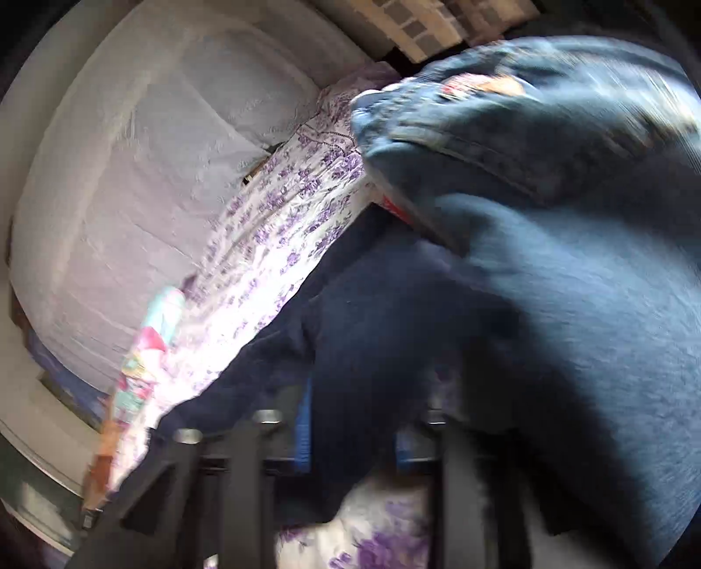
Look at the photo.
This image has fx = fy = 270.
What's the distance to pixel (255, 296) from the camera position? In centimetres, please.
It's about 37.3 centimetres away.
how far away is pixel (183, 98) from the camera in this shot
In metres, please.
It's roughly 0.520 metres from the lens.
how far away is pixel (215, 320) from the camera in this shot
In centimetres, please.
It's about 48.0 centimetres away.
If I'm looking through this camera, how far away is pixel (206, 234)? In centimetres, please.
Estimated at 79.2 centimetres.
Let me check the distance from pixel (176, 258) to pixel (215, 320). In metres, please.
I'd say 0.542 metres.
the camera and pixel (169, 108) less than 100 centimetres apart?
Yes.
